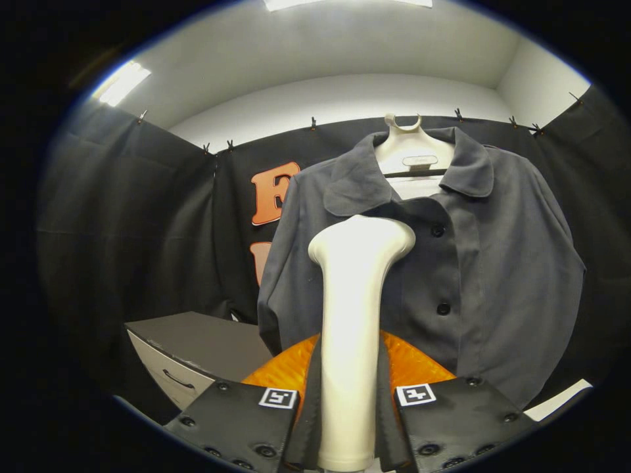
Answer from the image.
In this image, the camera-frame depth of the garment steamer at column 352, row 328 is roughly 10.2 centimetres.
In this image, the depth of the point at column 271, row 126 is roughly 149.5 centimetres.
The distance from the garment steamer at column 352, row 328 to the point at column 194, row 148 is 127.1 centimetres.
